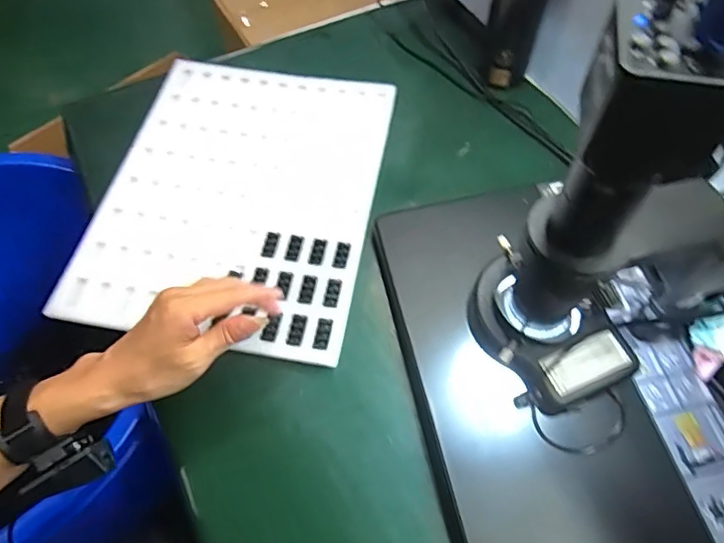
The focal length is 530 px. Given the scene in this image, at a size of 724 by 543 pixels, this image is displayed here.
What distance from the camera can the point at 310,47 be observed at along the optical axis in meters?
0.764

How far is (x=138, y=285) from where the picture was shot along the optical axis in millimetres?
555

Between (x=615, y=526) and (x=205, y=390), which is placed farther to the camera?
(x=205, y=390)

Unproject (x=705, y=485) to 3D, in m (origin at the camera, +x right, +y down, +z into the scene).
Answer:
(0.275, 0.172, 0.427)

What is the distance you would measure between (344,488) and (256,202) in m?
0.317

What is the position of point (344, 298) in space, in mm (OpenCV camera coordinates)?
(-18, 27, 536)

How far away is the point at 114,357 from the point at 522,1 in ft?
1.879

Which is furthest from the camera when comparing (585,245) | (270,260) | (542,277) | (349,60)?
(349,60)

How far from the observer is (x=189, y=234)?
58.4cm

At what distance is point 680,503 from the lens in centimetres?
42.3

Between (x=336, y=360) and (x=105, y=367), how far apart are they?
7.79 inches

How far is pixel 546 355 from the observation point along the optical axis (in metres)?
0.353

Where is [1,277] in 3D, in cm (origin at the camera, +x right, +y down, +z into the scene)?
(-53.3, 0.9, 78.8)

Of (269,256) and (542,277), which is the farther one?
(269,256)

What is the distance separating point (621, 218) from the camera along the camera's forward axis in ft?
0.887

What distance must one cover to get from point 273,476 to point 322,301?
16.8 cm

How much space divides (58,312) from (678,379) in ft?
1.919

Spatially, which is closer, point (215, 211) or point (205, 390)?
point (205, 390)

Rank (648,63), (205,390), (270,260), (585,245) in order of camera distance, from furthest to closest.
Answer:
(270,260), (205,390), (585,245), (648,63)

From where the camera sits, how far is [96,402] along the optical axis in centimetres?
41.3

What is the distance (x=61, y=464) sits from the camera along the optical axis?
0.422 m

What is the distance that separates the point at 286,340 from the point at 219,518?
0.543ft

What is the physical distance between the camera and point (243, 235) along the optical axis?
58.1 centimetres
